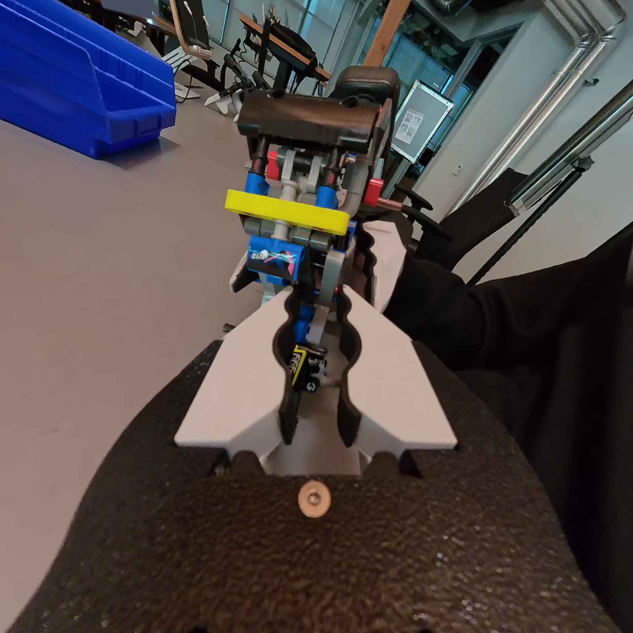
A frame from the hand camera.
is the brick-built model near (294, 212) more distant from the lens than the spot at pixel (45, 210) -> no
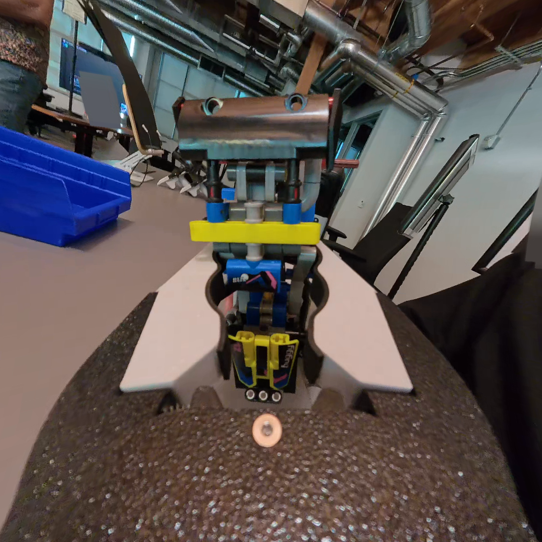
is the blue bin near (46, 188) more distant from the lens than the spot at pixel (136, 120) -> no
